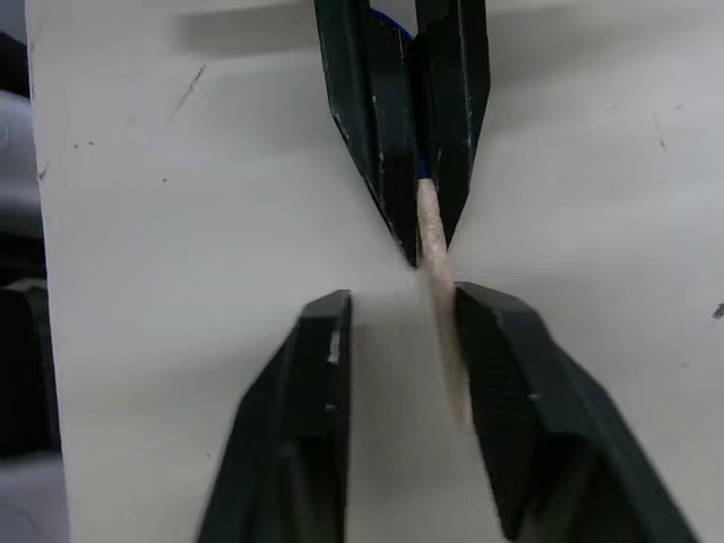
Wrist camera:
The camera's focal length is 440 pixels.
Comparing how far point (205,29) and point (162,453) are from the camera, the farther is point (205,29).
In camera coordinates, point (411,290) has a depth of 4 inches.
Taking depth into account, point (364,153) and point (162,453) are 3 inches apart.
